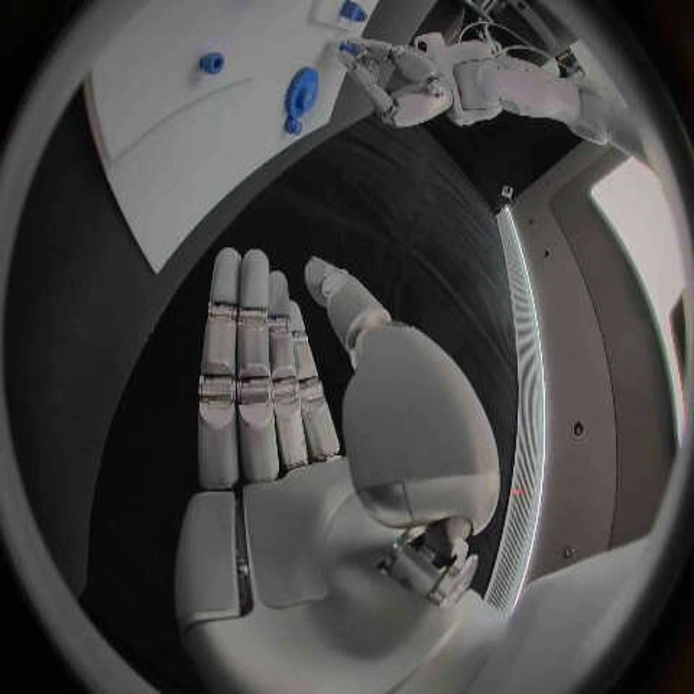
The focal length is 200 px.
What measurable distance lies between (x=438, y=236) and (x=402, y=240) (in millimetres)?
381

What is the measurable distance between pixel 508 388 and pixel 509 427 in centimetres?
23.6

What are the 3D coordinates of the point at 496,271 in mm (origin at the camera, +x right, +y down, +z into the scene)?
(1484, -586, 1459)

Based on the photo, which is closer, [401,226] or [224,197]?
[224,197]

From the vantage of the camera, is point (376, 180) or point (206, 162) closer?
point (206, 162)

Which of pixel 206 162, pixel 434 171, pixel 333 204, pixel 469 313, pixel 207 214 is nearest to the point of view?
pixel 206 162

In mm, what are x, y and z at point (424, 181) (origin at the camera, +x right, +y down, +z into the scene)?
(638, -1030, 1214)

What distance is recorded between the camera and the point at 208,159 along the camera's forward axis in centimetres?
13.1

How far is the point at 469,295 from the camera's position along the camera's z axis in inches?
43.74

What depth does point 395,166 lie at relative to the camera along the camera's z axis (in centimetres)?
109.4

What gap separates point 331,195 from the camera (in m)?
0.80

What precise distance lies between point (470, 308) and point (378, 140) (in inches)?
45.89

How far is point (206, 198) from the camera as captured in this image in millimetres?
161

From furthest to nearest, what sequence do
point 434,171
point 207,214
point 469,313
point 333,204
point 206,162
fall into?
point 434,171 > point 469,313 > point 333,204 > point 207,214 > point 206,162

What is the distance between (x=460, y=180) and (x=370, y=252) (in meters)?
1.83

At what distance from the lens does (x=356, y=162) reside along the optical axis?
0.94 metres

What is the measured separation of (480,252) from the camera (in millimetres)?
1359

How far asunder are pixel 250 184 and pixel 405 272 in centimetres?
80.7

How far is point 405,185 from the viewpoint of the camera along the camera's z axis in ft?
3.55

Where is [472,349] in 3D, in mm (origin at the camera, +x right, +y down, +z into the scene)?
(777, 9, 1007)

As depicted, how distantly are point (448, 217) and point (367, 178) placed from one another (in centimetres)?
73.7

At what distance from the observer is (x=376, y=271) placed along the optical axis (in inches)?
31.98
